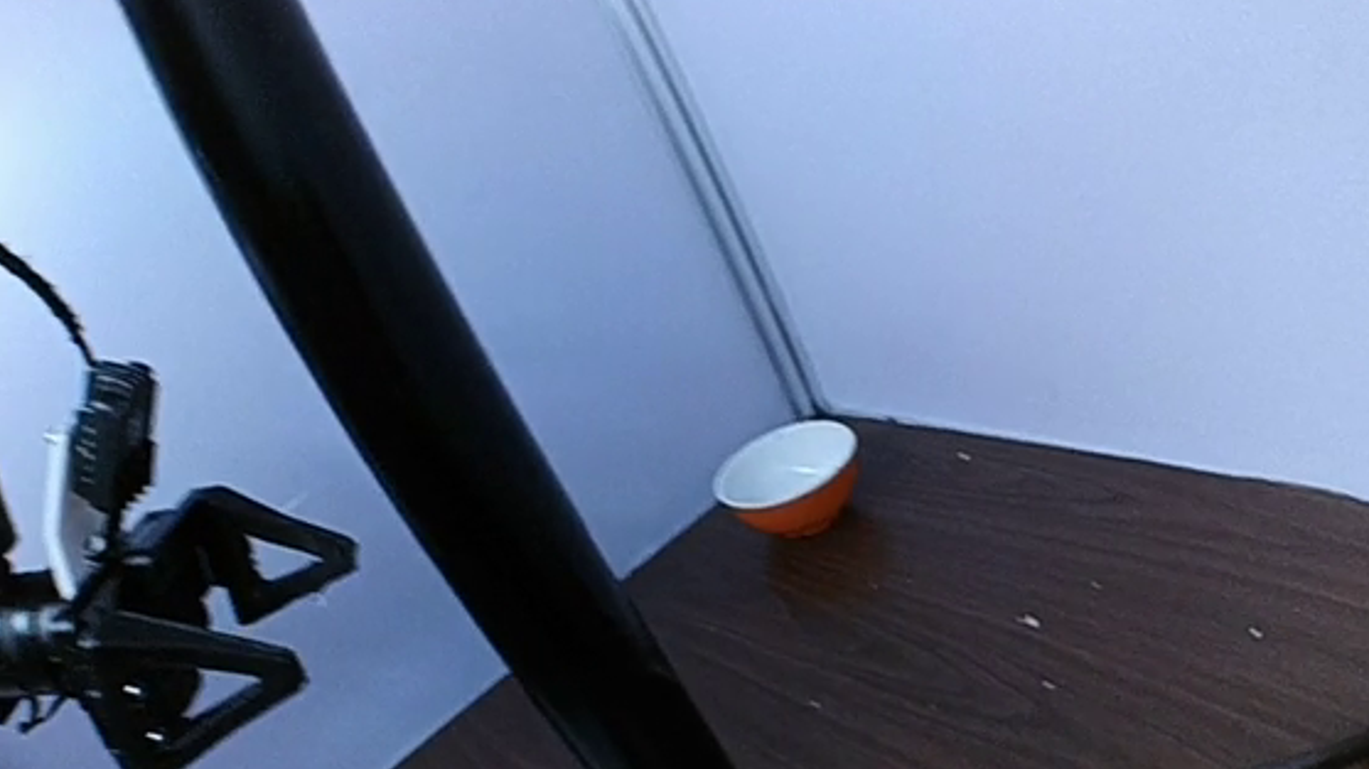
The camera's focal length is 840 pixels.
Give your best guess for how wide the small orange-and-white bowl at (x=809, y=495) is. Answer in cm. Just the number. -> 11.4
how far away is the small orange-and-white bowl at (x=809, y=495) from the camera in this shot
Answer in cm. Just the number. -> 61.5
